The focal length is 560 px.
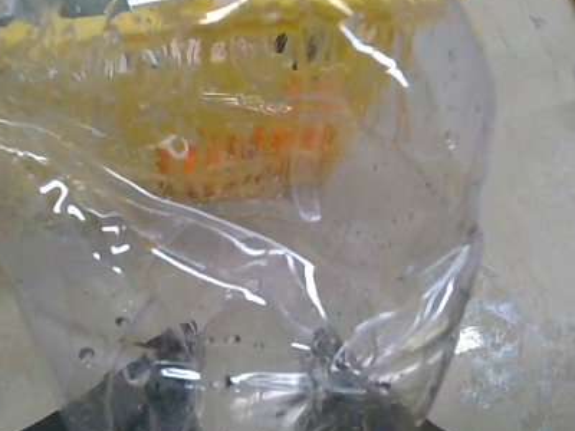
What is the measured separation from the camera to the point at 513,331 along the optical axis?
0.449m

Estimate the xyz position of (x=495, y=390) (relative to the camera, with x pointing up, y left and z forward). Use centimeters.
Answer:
(-13.5, -16.1, 42.5)

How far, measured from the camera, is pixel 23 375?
395mm

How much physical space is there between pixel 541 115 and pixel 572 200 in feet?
0.314

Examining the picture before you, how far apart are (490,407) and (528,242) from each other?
15.2 cm

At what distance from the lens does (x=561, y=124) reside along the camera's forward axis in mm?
555

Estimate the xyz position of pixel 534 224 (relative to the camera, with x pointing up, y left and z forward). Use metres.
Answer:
(-0.009, -0.219, 0.498)

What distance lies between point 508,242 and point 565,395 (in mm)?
134

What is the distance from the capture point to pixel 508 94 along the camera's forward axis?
56.5 cm

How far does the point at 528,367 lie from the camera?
43.6cm

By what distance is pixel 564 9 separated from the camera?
0.631 metres

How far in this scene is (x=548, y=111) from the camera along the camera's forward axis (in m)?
0.560

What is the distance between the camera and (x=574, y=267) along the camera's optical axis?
481mm

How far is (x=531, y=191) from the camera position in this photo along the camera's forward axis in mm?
513

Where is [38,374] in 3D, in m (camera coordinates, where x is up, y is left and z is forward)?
(-0.115, 0.181, 0.397)
